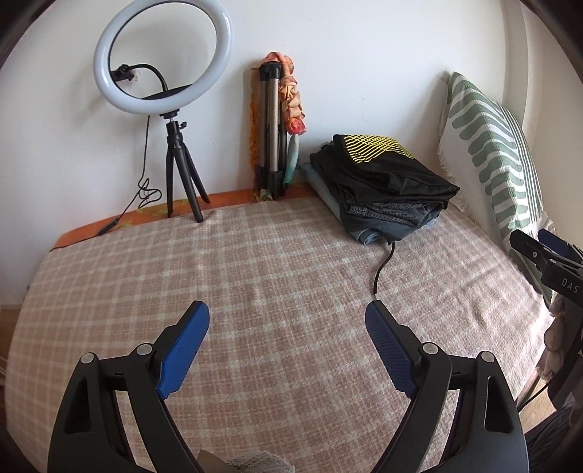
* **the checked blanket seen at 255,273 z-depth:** 32.7 centimetres.
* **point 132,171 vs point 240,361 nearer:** Point 240,361.
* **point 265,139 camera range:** 42.9 centimetres.
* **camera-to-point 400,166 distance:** 39.8 centimetres.
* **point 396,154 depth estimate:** 44.7 centimetres.
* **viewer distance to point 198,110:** 39.0 centimetres.
